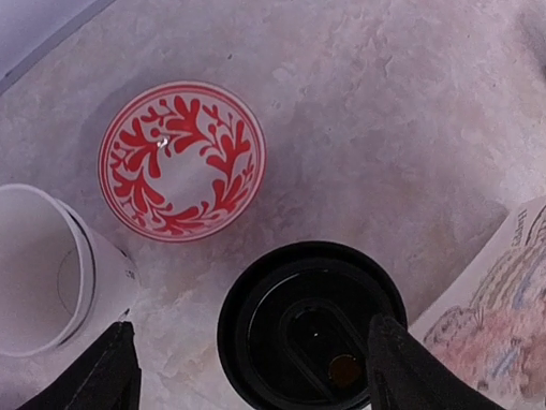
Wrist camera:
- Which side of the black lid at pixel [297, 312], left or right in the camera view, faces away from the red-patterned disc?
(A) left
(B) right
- (B)
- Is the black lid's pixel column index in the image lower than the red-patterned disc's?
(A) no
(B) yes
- (A)
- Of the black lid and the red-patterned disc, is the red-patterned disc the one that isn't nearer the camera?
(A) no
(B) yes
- (B)
